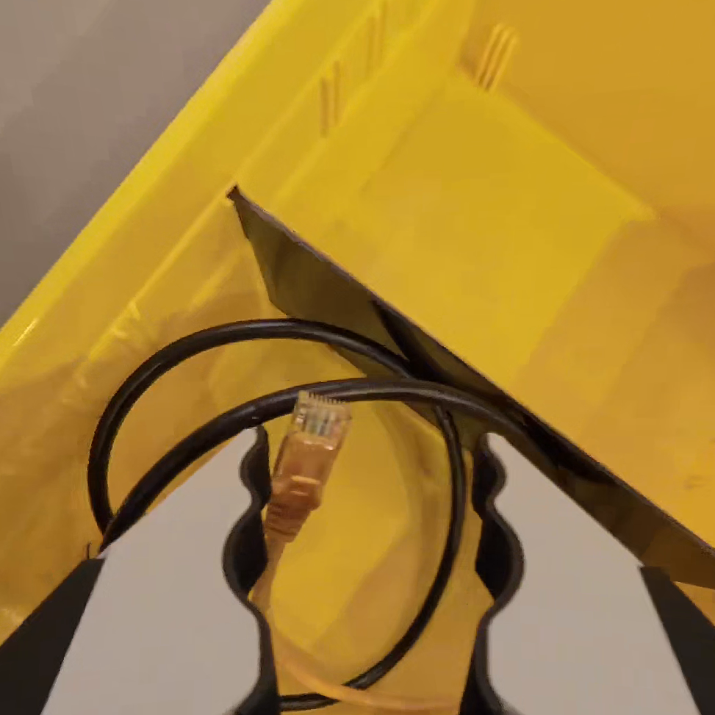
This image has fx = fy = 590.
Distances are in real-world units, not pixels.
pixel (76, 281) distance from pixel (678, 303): 23 centimeters
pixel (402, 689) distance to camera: 21 centimeters
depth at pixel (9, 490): 16 centimeters
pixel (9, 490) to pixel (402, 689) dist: 15 centimeters
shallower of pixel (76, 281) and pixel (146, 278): pixel (76, 281)
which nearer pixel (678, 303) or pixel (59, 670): pixel (59, 670)
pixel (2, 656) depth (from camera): 7 centimeters
